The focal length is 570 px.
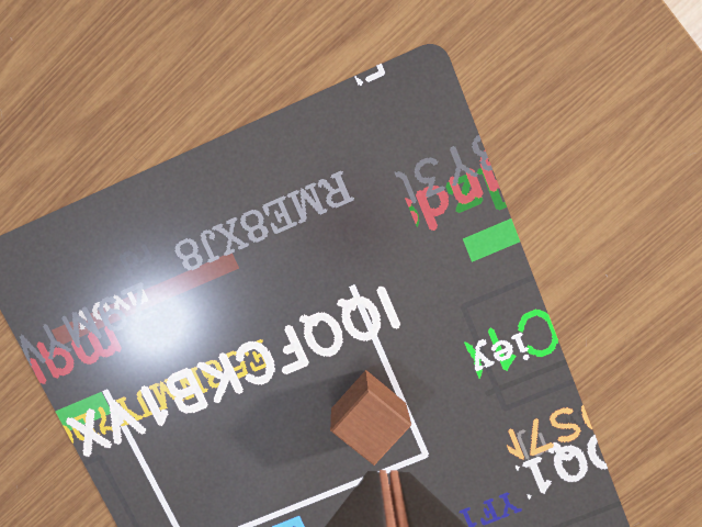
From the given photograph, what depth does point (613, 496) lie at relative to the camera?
340mm

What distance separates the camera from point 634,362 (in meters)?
0.328

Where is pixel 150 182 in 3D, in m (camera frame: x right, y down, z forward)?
(-0.108, -0.043, 0.306)

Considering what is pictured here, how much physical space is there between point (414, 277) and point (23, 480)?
0.849ft

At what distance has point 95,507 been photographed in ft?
1.106

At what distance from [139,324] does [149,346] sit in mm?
14

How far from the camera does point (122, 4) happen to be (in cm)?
29.2

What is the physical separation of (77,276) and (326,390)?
0.502 feet

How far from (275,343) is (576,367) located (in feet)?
0.561

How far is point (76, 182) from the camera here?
306mm

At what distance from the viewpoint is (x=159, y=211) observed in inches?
12.15

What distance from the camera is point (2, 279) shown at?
0.313 meters

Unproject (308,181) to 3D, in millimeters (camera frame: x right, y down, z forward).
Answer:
(-23, -44, 308)

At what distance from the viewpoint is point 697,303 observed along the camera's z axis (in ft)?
1.059
